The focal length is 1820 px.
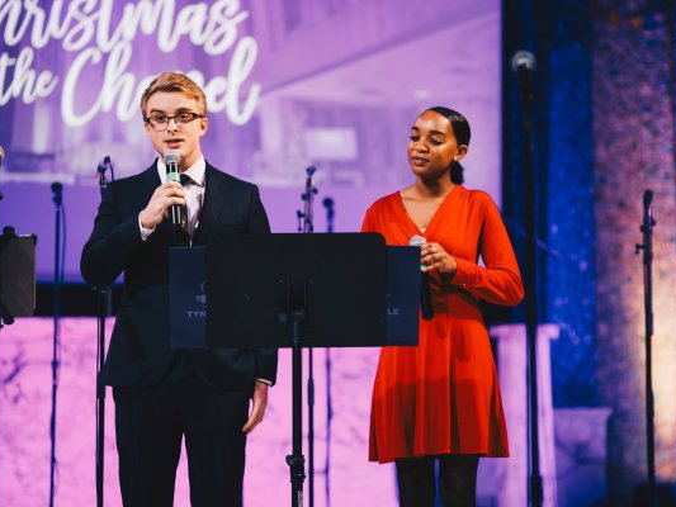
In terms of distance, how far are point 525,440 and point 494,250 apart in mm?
3713

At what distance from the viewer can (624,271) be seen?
9.69 metres

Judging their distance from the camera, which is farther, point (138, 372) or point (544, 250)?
point (544, 250)

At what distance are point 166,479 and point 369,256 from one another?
0.84m

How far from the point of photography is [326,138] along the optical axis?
9197 mm

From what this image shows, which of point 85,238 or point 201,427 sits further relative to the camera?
point 85,238

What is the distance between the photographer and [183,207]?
4.62 m

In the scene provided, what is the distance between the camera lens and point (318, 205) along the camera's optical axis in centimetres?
909

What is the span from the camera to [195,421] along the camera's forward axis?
4.83 m

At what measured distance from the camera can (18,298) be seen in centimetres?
731

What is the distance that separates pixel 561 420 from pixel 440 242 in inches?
159

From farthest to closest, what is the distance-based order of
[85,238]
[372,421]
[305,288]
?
1. [85,238]
2. [372,421]
3. [305,288]

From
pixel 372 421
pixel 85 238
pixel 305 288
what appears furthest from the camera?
pixel 85 238

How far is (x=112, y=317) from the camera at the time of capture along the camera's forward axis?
9.05m

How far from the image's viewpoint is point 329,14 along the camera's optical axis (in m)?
9.28

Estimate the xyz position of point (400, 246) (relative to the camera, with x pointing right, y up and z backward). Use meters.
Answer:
(0.16, 0.02, -4.69)

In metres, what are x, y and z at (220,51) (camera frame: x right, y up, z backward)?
(-0.59, 1.02, -9.14)

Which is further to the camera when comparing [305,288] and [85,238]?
[85,238]

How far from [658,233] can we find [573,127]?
2.45 feet

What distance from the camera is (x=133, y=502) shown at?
189 inches

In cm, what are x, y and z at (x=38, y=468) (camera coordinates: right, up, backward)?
(-145, -104, -883)

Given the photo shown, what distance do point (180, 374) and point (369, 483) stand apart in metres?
4.45

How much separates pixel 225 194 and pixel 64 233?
375 cm
